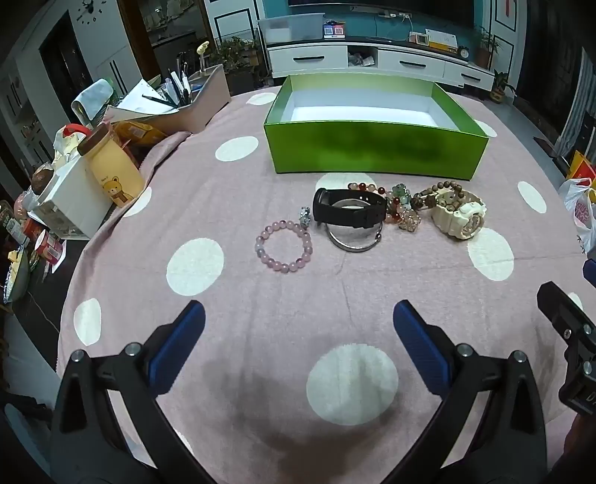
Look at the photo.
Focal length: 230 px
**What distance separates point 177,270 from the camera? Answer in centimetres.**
22.5 centimetres

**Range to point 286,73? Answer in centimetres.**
148.1 centimetres

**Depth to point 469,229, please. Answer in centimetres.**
19.0 centimetres

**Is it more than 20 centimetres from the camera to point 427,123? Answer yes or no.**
yes

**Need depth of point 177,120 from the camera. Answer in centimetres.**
37.4 centimetres

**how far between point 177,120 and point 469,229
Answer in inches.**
20.3 inches

